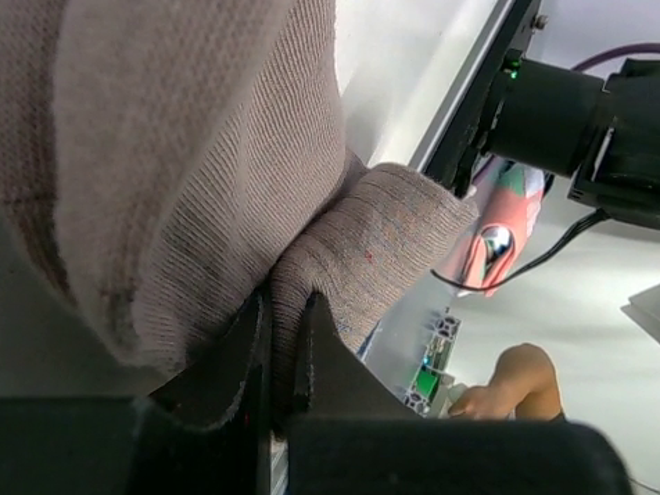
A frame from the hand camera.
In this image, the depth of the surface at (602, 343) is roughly 1222 mm.
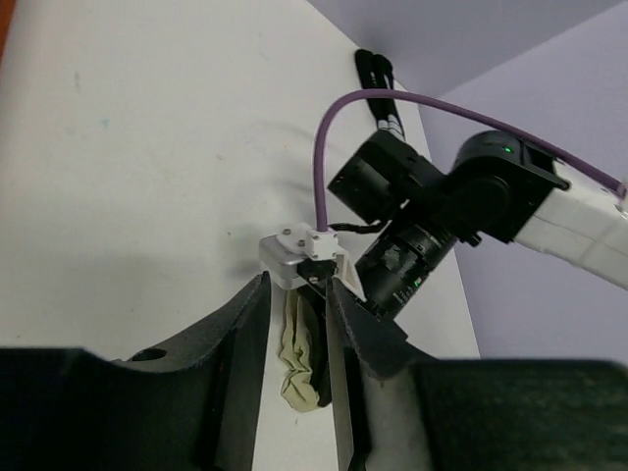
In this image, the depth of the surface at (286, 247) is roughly 266 mm.
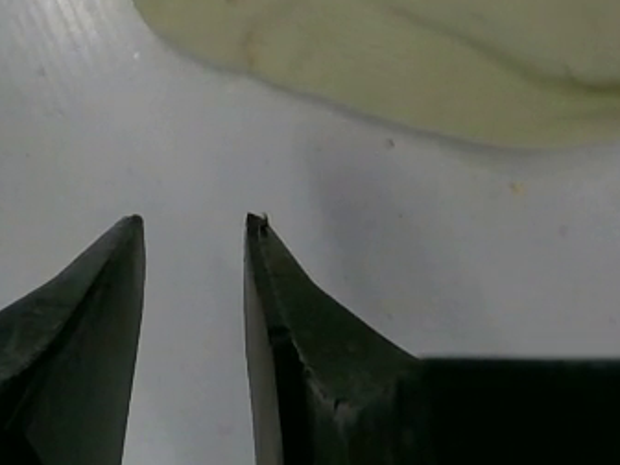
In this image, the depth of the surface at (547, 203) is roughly 246 mm.
